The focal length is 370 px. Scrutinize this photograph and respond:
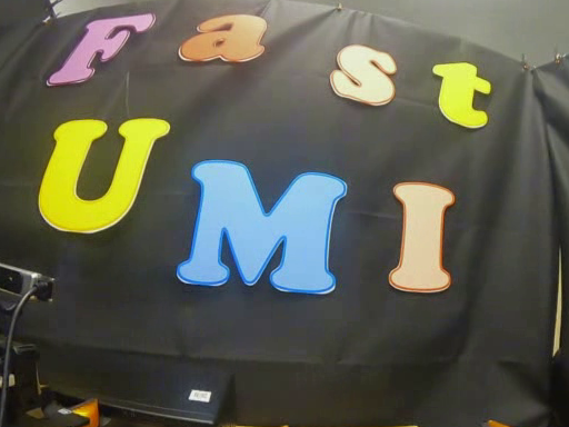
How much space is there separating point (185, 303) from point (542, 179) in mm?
1096

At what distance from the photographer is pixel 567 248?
2.600 feet

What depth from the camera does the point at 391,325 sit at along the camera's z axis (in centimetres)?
76.2

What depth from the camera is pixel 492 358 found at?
731 millimetres

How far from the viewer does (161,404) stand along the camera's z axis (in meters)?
0.398

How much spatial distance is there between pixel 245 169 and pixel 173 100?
317 mm

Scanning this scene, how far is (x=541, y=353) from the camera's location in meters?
0.720

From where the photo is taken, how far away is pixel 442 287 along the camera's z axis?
0.801 m

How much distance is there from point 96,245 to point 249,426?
0.587 m

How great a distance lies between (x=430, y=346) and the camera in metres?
0.750

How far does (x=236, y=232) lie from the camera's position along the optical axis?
799mm

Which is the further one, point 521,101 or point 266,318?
point 521,101

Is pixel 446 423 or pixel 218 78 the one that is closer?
pixel 446 423

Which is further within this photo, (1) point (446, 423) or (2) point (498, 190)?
(2) point (498, 190)

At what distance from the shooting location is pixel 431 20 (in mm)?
1196

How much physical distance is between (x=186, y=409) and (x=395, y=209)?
0.683 metres

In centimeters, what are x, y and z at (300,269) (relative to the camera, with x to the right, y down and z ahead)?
(3.5, 14.0, 78.5)

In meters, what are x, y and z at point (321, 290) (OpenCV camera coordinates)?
(0.081, 0.194, 0.775)

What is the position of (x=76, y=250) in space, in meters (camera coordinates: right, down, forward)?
(-0.516, 0.067, 0.766)

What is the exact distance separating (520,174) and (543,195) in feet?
0.351

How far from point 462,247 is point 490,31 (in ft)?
3.945
